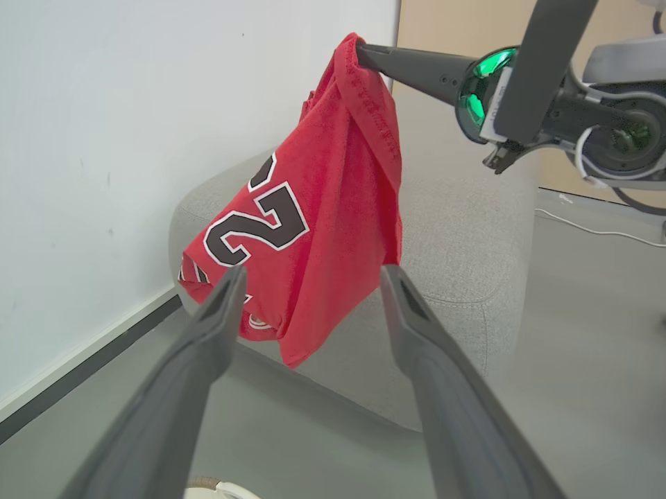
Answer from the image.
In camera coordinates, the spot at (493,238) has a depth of 47 centimetres.
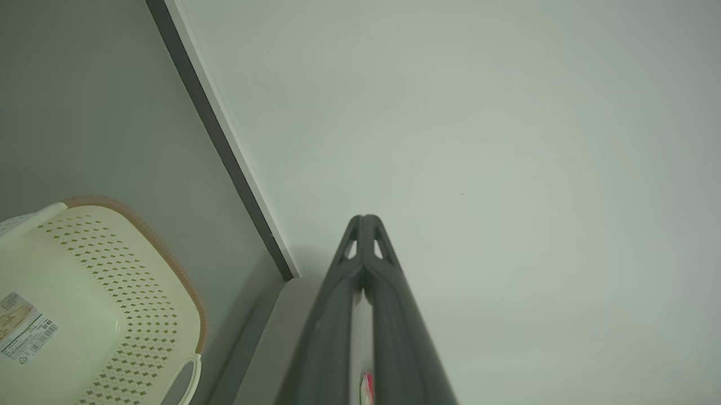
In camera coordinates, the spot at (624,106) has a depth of 53 centimetres.
